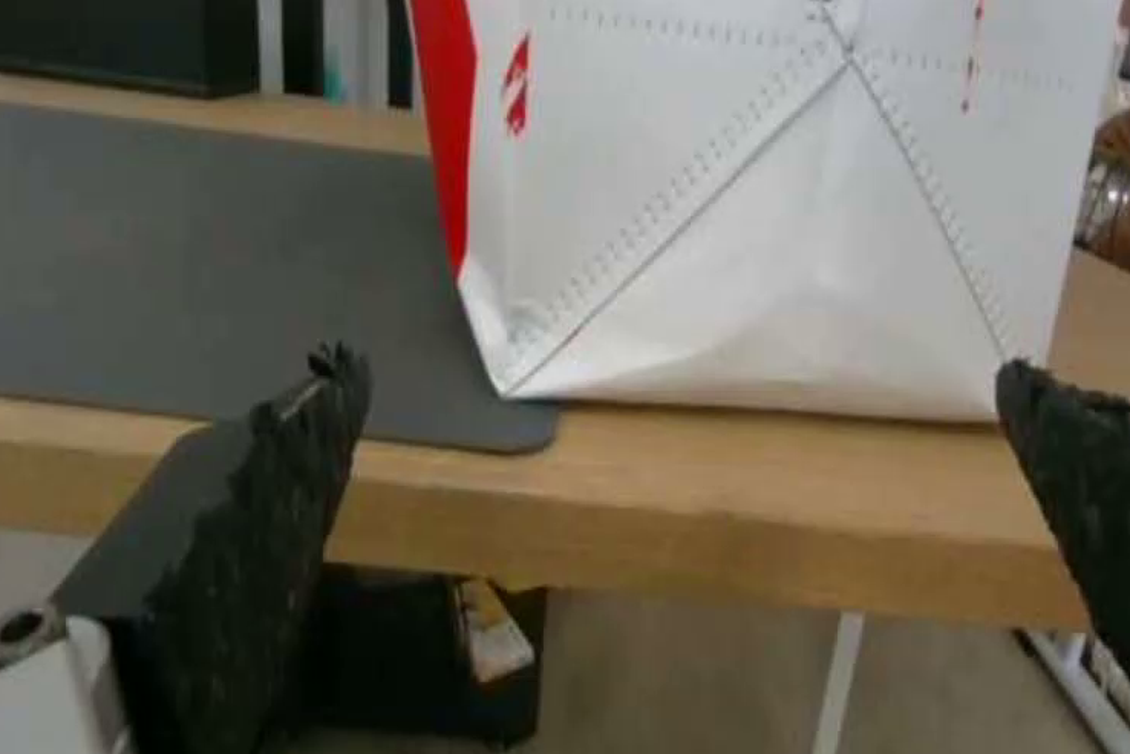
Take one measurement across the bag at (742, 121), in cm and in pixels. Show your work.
Physical span ≈ 22.2 cm
Opposite edges: (429, 121), (1095, 121)
Span in pixels = 1095 - 429 = 666 px
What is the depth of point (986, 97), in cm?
23.4
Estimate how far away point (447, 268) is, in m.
0.35
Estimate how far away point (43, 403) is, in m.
0.23
